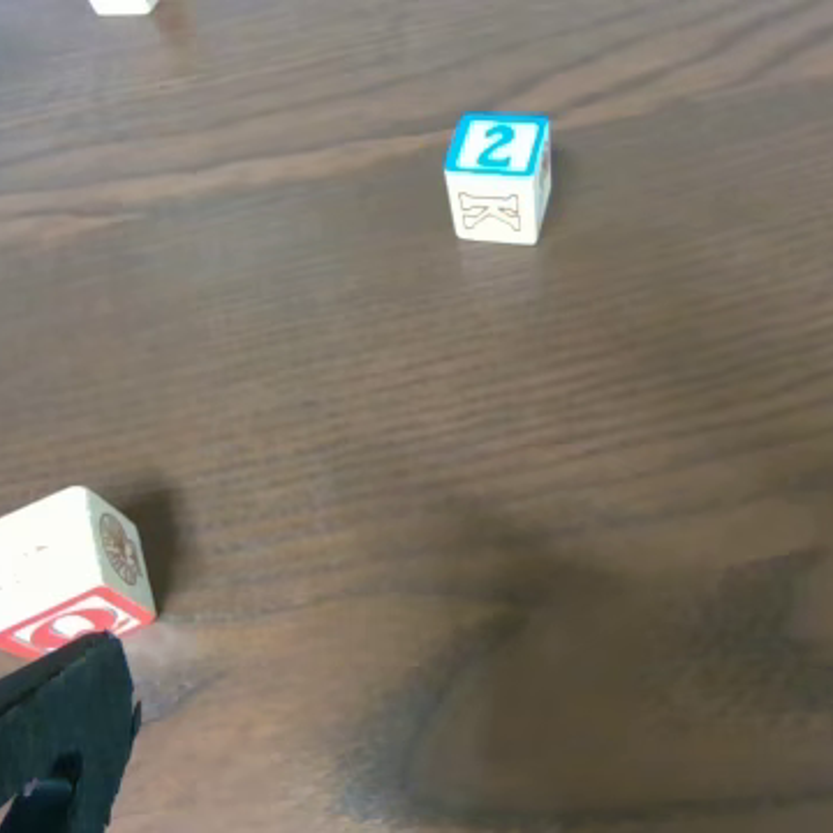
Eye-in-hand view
Check whether the block @ (63, 588) sits less than 0.28 metres away from the jaw tips. Reply YES or NO.
Answer: YES
